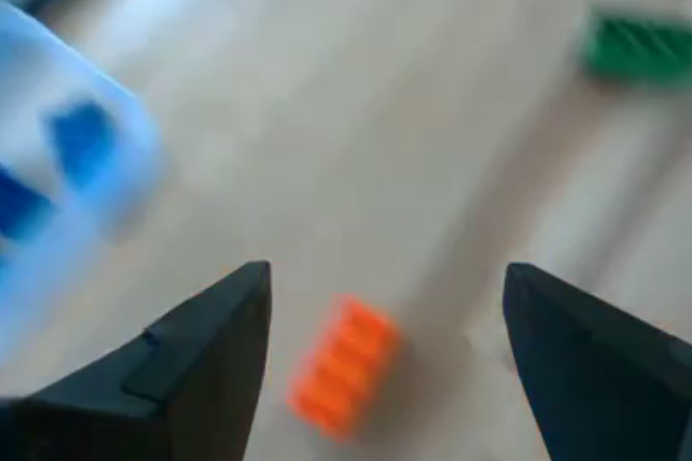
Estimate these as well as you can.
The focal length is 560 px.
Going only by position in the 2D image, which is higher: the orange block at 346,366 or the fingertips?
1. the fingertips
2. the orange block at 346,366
1
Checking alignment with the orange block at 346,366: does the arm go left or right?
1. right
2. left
2
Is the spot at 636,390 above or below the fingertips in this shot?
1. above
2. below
2
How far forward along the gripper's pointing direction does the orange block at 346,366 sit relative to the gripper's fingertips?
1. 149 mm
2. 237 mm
1
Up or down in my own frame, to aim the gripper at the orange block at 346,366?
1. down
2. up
1
